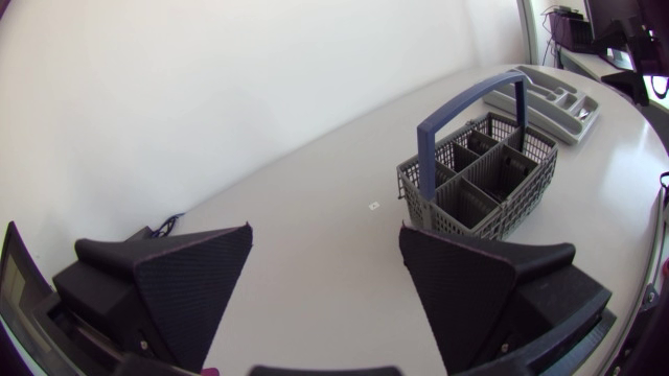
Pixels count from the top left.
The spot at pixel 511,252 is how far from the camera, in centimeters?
It's about 4.6 centimeters away.
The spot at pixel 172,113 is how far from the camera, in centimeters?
It's about 57.8 centimeters away.
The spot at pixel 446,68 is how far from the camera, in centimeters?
It's about 80.5 centimeters away.
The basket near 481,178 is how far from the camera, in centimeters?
It's about 28.1 centimeters away.
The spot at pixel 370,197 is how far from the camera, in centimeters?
It's about 46.2 centimeters away.
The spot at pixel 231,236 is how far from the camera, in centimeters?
It's about 8.3 centimeters away.
